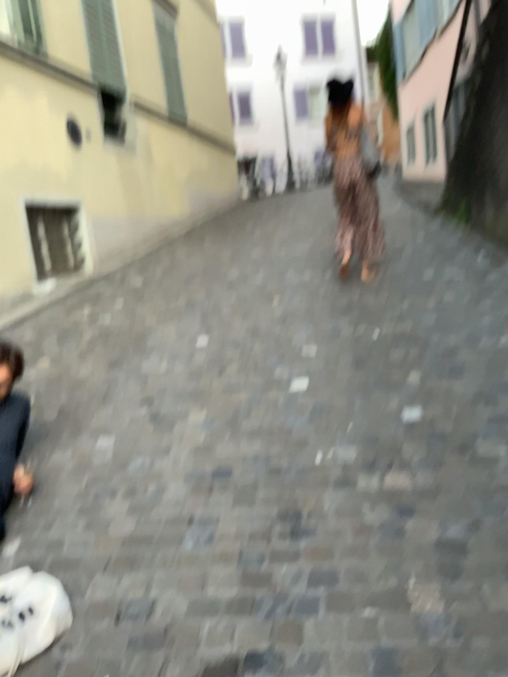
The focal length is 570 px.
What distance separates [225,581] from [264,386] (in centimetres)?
138

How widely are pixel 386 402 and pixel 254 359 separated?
917 mm

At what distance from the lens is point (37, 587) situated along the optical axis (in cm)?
172

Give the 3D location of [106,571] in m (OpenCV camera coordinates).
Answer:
(-0.48, 0.78, 1.87)

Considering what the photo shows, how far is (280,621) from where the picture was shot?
1587 mm

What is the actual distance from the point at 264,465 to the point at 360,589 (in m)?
0.73

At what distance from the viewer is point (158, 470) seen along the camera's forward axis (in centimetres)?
243

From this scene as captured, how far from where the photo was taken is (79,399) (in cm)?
322

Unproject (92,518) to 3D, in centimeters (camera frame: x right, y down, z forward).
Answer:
(-61, 71, 216)

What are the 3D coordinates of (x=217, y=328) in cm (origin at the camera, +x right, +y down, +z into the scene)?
(-24, -2, 375)

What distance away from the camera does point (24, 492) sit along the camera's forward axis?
7.09 feet

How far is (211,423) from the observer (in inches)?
108

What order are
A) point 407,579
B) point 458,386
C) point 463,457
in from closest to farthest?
point 407,579, point 463,457, point 458,386

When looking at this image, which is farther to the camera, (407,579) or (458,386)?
(458,386)

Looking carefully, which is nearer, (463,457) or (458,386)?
(463,457)

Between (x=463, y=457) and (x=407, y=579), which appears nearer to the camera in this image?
(x=407, y=579)

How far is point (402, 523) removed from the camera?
1.98m

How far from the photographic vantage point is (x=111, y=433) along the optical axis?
2.78m

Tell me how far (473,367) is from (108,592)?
2.12m

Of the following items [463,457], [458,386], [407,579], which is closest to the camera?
[407,579]

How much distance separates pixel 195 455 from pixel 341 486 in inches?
26.5

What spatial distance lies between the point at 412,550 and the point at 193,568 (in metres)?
0.72

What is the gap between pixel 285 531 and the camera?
6.46 feet
